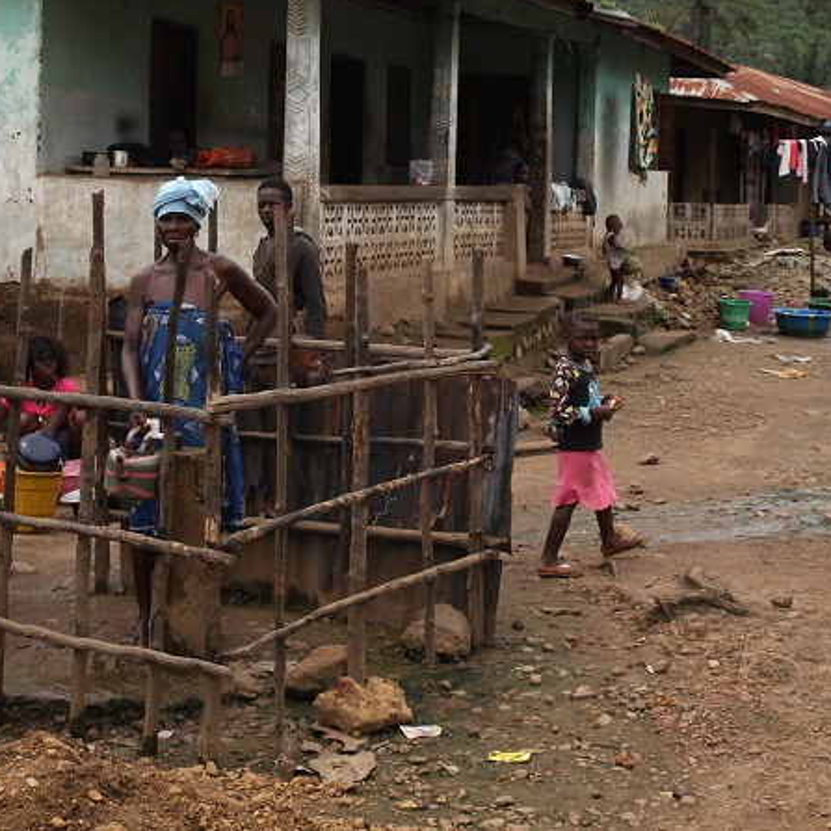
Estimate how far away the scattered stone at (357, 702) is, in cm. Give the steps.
Edges: (313, 709), (411, 710)
True size ~ 32.5 cm
Size in pixels = sqrt((411 - 313)**2 + (710 - 709)**2) = 98 px
Focal length ~ 1510 px
Depth = focal length * true size / size in pixels = 1510 * 32.5 / 98 = 500.8 cm
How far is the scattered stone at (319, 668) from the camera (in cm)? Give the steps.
Edges: (285, 691), (347, 650)
True size ~ 25.9 cm
Size in pixels = sqrt((347 - 285)**2 + (691 - 650)**2) = 74 px
Depth = focal length * true size / size in pixels = 1510 * 25.9 / 74 = 528.5 cm
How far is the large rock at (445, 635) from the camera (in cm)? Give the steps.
Edges: (401, 635), (471, 635)
True size ~ 26.9 cm
Size in pixels = 471 - 401 = 70 px
Depth = focal length * true size / size in pixels = 1510 * 26.9 / 70 = 580.3 cm
